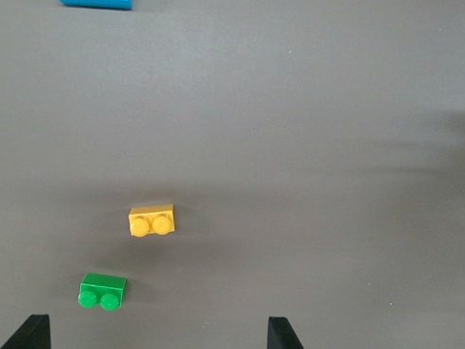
**Question:** If you had to point to where the green brick located at 103,290 isn't, would you point right or left of centre?
(A) right (B) left
**Answer:** A

**Question:** During a right-to-left gripper sweep in the camera's view, is the green brick located at 103,290 reached before or after the gripper's present spot?
(A) after (B) before
**Answer:** A

